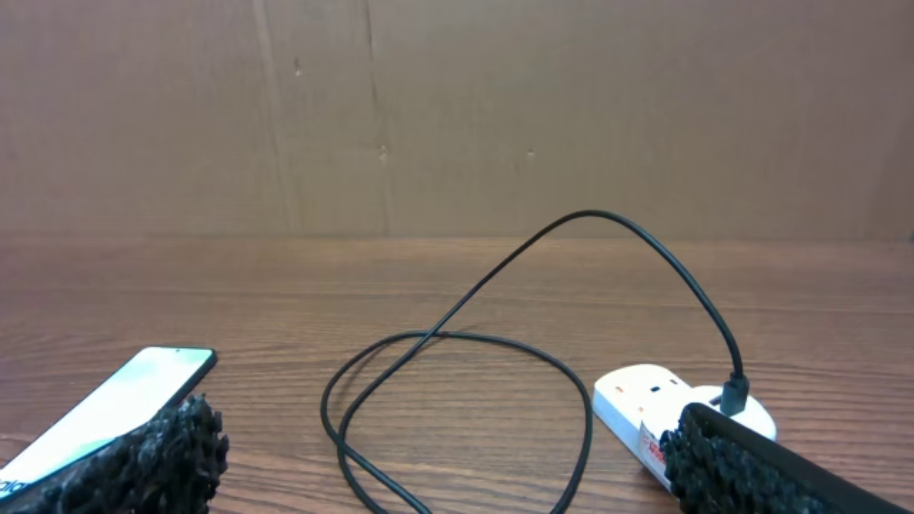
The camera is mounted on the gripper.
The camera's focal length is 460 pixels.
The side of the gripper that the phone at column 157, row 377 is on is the left.
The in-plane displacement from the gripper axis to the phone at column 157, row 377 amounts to 0.249 metres left and 0.182 metres down.
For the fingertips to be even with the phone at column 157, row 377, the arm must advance 0.234 metres.
